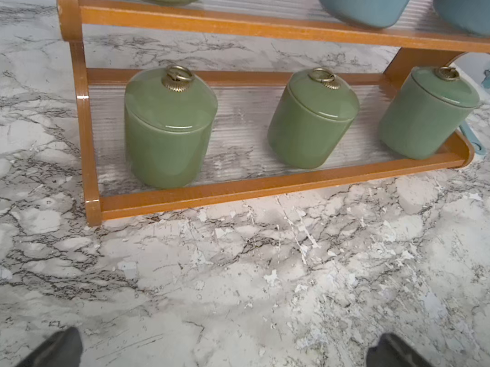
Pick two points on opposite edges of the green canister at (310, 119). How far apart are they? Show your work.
Actual size ≈ 7.0 cm
Edge pixels: (280, 99), (340, 139)
Size in pixels = √((340 − 280)² + (139 − 99)²) = 72 px
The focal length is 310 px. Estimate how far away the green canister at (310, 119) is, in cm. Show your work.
Depth = focal length × actual size / size in pixels = 310 × 7.0 / 72 = 30.1 cm
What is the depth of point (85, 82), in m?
0.268
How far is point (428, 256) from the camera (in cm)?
33.4
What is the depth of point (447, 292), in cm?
31.2
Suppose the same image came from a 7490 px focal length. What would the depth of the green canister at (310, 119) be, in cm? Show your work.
Depth = focal length × actual size / size in pixels = 7490 × 7.0 / 72 = 728.2 cm
